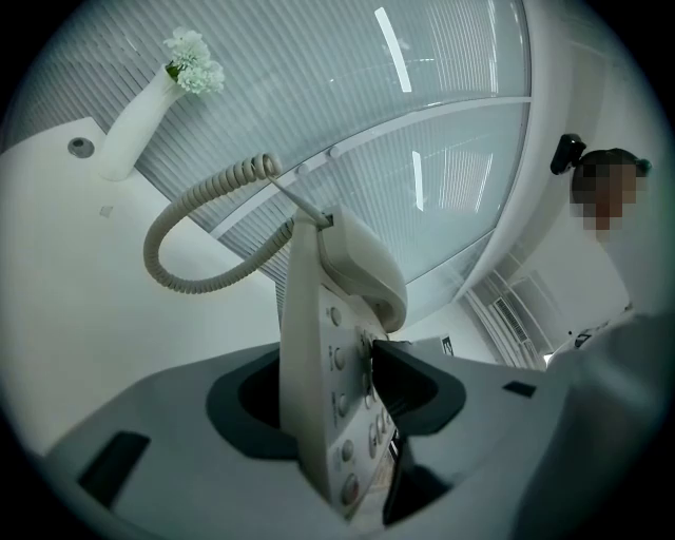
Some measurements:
### Let me know the depth of the spot at pixel <447, 187>. (in centimeters) Return JSON.
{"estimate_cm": 57.7}

### What's the distance from my viewpoint to the spot at pixel <213, 159>? (in centimeters) Return JSON.
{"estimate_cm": 28.1}

### Which object lies further away from the lens, the spot at pixel <217, 364> or the spot at pixel <393, 151>? Return JSON.
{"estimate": "spot at pixel <393, 151>"}

### From where the camera stands, is the spot at pixel <211, 220> or the spot at pixel <226, 140> closer? Return JSON.
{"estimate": "spot at pixel <226, 140>"}

